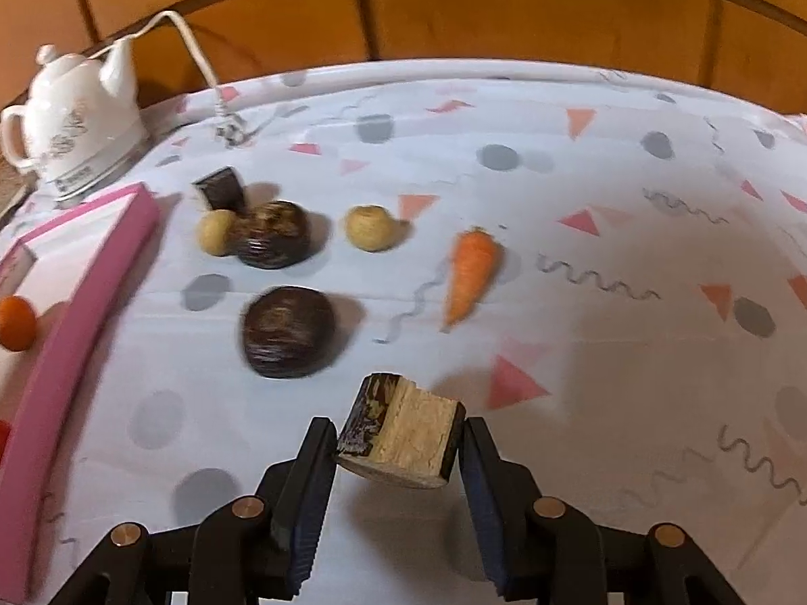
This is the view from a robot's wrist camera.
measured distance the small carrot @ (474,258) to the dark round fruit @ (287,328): 9.4cm
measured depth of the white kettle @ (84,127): 32.0cm
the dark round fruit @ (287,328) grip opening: 4.0cm
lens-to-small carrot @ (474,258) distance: 19.8cm
